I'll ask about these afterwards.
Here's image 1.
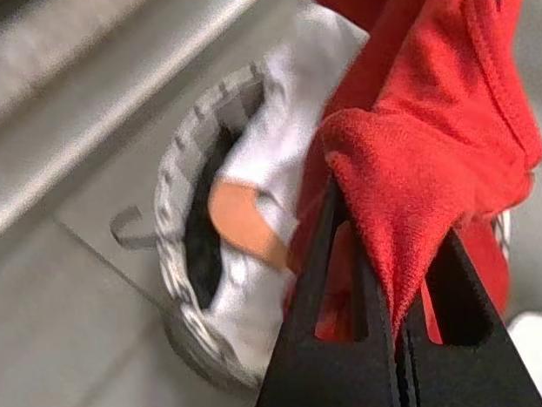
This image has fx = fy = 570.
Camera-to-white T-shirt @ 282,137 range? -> 611 mm
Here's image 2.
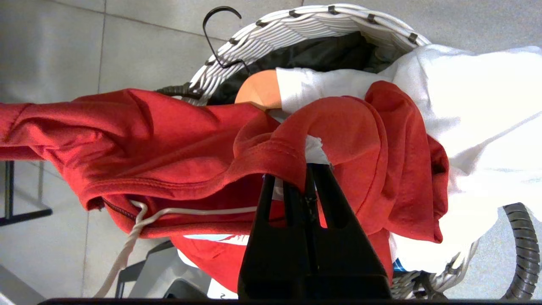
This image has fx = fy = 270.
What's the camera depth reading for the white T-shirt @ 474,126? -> 216 mm
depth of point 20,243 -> 1219 mm
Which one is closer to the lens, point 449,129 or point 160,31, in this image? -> point 449,129
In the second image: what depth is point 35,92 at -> 1004 mm
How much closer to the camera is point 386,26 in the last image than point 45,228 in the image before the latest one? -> 703 mm
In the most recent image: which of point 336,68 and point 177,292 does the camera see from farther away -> point 177,292
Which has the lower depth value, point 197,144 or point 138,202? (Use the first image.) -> point 197,144
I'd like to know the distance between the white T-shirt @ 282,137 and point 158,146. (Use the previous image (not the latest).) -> 443 mm
